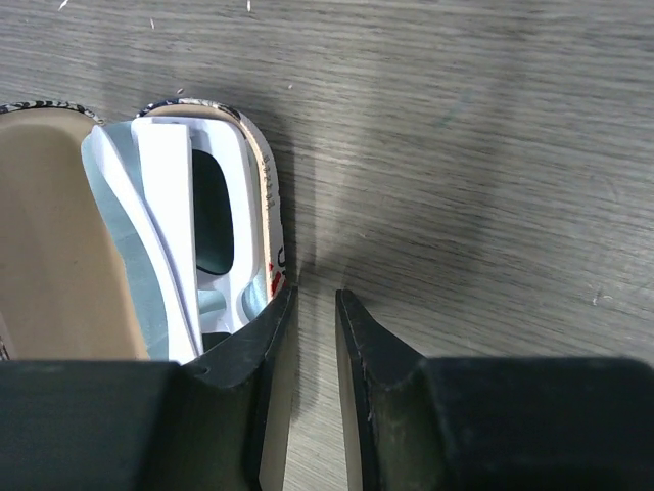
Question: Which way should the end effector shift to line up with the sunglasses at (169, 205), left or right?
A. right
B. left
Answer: B

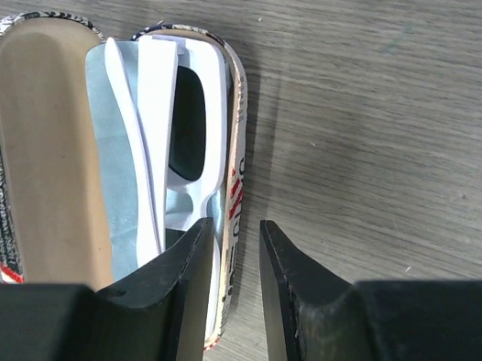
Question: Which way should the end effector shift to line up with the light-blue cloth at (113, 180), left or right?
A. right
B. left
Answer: B

